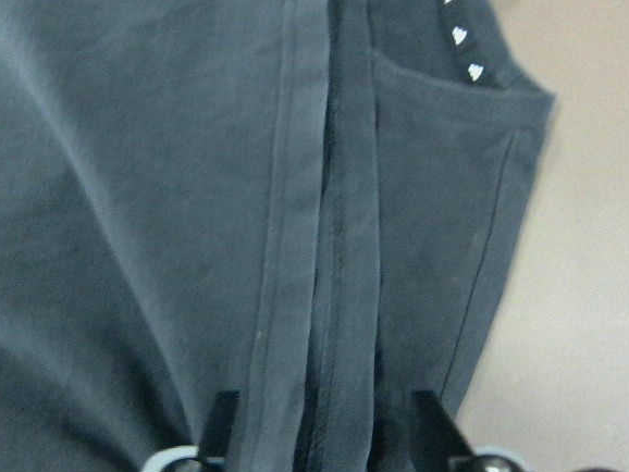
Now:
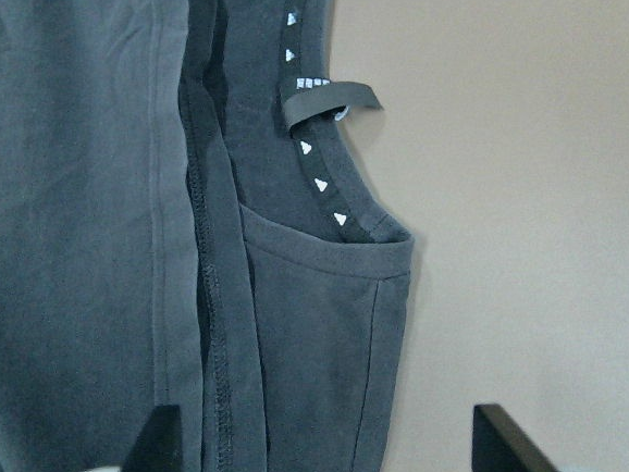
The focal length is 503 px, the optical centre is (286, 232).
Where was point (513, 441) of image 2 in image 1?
on the gripper
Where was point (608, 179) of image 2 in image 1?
out of view
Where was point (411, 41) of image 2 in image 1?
out of view
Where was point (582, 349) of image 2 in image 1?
out of view
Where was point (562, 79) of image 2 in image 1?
out of view
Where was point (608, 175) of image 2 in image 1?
out of view
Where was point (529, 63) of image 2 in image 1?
out of view
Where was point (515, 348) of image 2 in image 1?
out of view
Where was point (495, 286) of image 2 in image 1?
out of view
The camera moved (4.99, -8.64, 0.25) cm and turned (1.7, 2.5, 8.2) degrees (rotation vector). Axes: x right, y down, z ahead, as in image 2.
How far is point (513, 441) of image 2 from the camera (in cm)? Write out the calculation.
Match in image 1: it moves with the camera, so can't triangulate
Estimated depth ≈ 11.7 cm
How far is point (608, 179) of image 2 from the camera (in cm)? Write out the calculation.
Match in image 1: out of view, so can't triangulate
Estimated depth ≈ 25.6 cm
